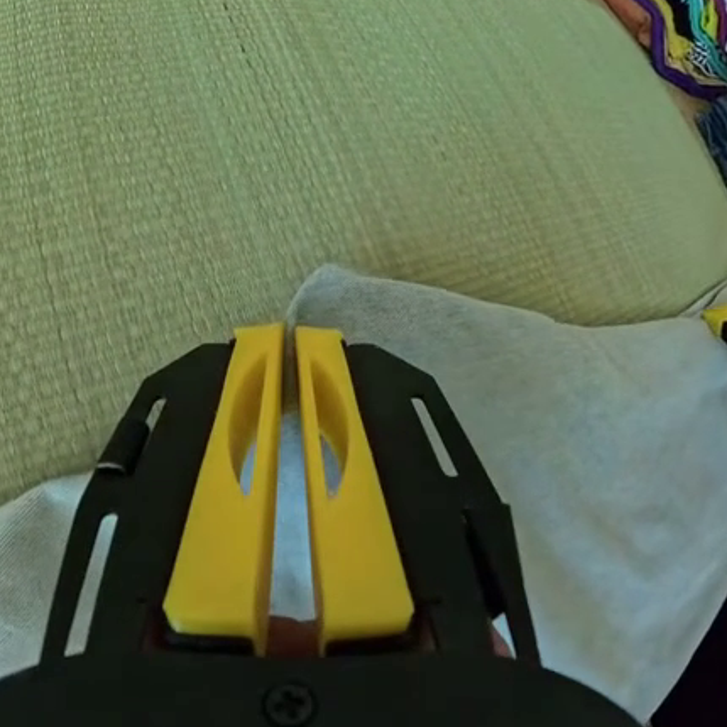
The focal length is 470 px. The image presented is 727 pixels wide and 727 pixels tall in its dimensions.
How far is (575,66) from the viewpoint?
48.0cm

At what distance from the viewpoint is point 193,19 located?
0.264m

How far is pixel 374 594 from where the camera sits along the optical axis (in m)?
0.067

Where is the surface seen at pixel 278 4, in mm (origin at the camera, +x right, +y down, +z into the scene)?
(-57, -277, 300)

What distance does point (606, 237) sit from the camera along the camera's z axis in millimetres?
401

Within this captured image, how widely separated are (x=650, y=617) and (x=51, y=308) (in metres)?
0.450

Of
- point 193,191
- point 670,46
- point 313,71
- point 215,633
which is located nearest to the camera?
point 215,633

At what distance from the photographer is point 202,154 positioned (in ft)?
0.808

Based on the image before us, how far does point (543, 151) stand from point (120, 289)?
36.9 cm

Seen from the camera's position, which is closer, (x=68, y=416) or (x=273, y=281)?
(x=68, y=416)

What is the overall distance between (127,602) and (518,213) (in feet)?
1.187

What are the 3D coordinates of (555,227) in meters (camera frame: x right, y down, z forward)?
(0.159, -0.109, 0.367)

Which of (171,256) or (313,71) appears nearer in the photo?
(171,256)

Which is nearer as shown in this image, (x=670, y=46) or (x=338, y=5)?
(x=338, y=5)

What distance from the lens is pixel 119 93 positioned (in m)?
0.230

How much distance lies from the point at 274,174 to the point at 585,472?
27.1 cm

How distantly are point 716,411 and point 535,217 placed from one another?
0.911 ft

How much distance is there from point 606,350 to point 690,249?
29.8 centimetres

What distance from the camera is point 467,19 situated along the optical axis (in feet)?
1.321

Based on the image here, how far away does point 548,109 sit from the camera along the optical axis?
417 mm

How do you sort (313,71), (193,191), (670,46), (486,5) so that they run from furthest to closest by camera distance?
(670,46), (486,5), (313,71), (193,191)

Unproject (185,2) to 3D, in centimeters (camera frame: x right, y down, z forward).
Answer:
(-11.9, -26.0, 26.4)

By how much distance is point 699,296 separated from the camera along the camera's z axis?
1.537 ft
